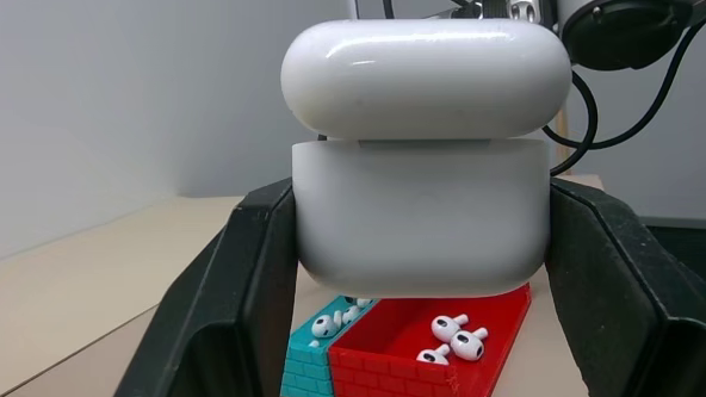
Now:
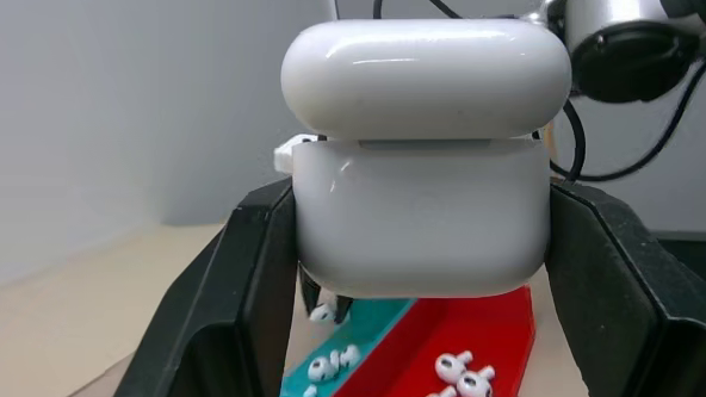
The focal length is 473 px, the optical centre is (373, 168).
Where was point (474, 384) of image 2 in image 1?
[466, 341]
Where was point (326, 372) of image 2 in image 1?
[328, 329]
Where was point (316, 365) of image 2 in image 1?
[320, 322]
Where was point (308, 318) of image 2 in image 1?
[315, 282]
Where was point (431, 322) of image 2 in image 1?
hidden
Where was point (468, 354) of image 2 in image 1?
[463, 317]
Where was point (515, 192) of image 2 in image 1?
moved
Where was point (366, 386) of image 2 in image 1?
[365, 340]
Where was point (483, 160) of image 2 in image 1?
moved
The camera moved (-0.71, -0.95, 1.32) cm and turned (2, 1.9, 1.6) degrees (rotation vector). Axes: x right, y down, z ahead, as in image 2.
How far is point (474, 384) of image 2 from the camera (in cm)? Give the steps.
Match in image 1: (466, 341)
Lens distortion: small
With the camera's turn undone = (466, 341) rotated by (-2, -1.9, -1.6) degrees = (456, 356)
Shift in y = 356 − 384 = -28 px
Pixels from centre = 356 − 168 = 188 px
Depth = (focal length × move down − pixels from centre × move ahead) ÷ shift = (473 × (-0.95) − 188 × 1.32) ÷ (-28) = (-449.35 − 248.16) ÷ (-28) = -697.51 ÷ (-28) = 24.9 cm
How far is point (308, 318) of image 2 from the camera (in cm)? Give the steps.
Match in image 1: (315, 282)
Lens distortion: small
With the camera's turn undone = (315, 282) rotated by (-2, -1.9, -1.6) degrees = (302, 302)
Shift in y = 302 − 318 = -16 px
Pixels from centre = 302 − 168 = 134 px
Depth = (focal length × move down − pixels from centre × move ahead) ÷ shift = (473 × (-0.95) − 134 × 1.32) ÷ (-16) = (-449.35 − 176.88) ÷ (-16) = -626.23 ÷ (-16) = 39.1 cm
